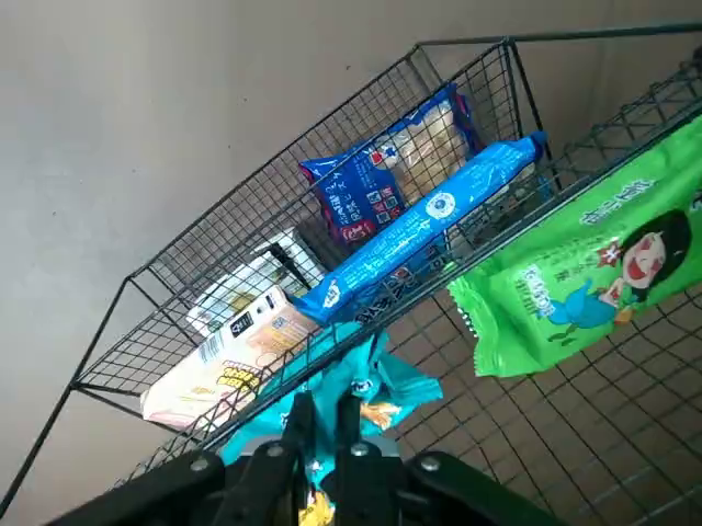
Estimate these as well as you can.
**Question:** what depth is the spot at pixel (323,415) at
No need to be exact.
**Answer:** 0.15 meters

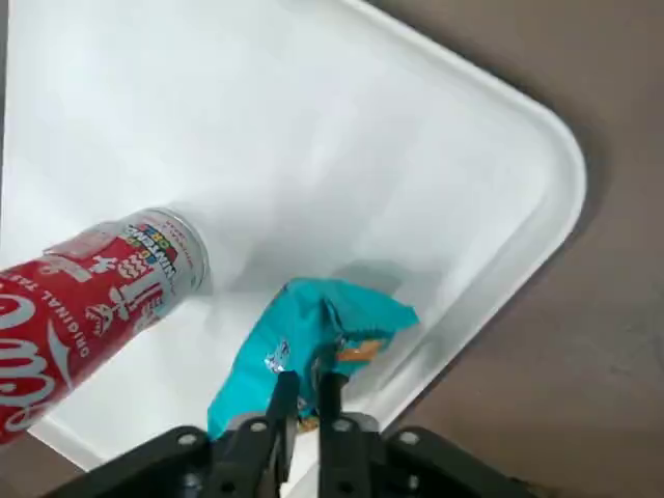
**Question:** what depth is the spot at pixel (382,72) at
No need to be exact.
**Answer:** 0.15 meters

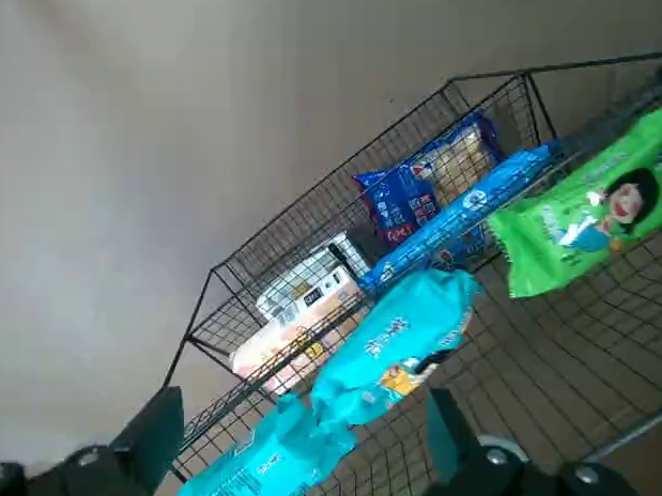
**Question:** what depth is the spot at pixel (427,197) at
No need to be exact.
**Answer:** 0.53 meters

